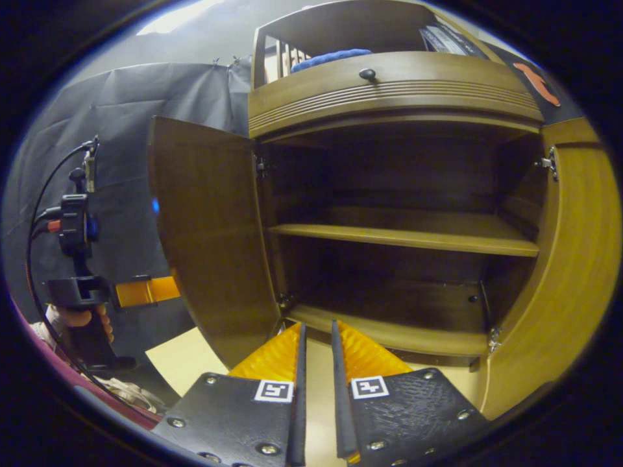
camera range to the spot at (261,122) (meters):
0.35
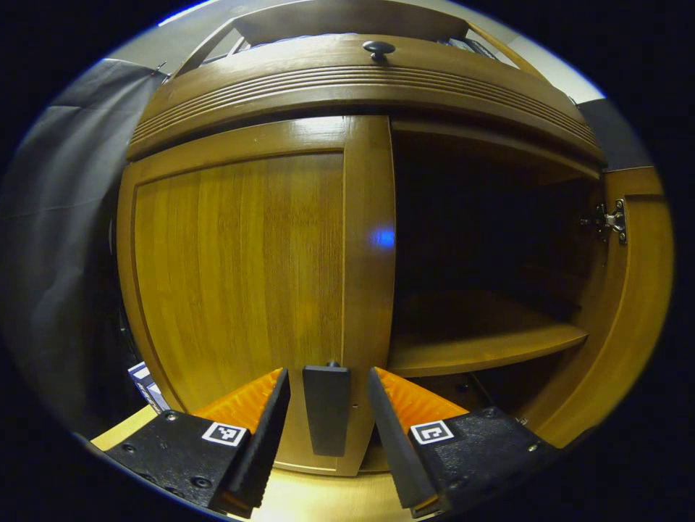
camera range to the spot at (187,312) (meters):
0.16
